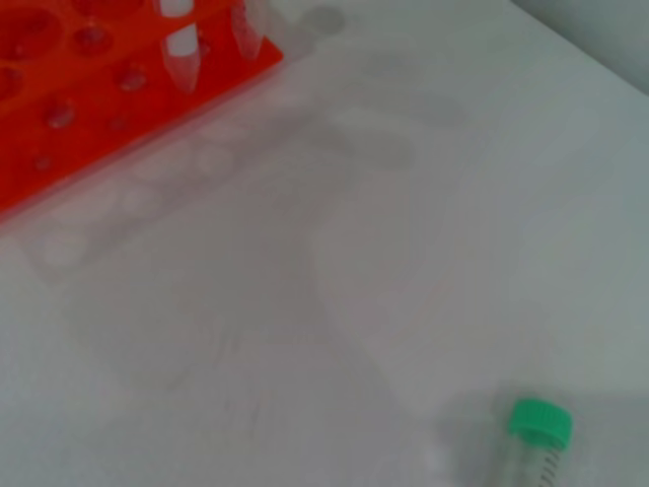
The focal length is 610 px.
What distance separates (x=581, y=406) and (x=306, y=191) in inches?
6.00

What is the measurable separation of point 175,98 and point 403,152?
116 mm

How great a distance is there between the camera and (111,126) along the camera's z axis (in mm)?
292

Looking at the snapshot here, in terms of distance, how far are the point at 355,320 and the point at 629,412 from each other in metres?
0.119

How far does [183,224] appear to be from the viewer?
0.909 ft

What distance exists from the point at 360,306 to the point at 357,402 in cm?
4.2

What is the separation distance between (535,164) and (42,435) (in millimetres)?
256

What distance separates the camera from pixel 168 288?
0.856ft

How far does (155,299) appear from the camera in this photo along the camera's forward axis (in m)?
0.258

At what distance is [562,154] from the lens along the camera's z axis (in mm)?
324

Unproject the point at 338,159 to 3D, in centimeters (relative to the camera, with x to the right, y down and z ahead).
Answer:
(0.3, -4.2, 30.5)

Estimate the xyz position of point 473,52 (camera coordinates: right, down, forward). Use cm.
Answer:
(8.1, -11.0, 35.4)

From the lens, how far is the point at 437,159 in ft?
1.024

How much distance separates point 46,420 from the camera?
0.230 meters

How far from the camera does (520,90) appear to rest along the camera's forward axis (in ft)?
1.125

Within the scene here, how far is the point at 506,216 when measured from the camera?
300mm

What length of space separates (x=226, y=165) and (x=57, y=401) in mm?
127

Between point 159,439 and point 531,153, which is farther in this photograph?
point 531,153

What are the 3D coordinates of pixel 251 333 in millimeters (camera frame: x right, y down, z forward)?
(-33, 37, 255)
